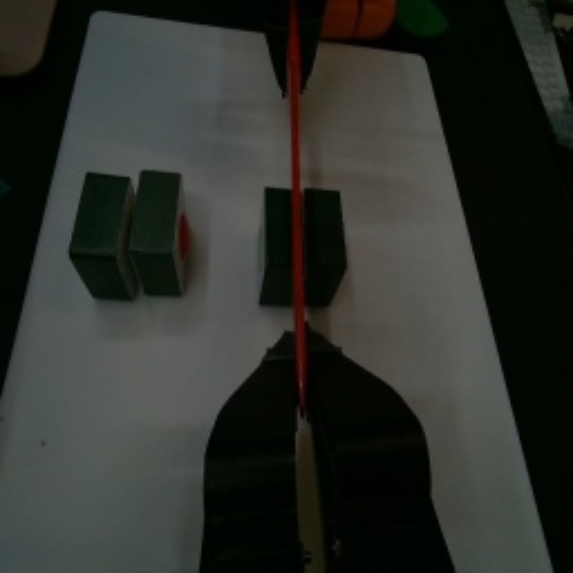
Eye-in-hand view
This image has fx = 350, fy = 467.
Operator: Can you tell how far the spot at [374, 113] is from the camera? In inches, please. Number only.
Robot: 9.4
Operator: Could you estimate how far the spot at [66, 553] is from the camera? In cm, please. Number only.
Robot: 13.2
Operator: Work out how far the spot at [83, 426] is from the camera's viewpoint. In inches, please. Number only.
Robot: 5.8
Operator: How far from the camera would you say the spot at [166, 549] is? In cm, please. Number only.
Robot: 13.8
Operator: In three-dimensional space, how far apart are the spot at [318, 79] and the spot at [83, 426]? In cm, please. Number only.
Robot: 21.6
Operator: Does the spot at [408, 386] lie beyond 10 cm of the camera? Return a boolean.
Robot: true
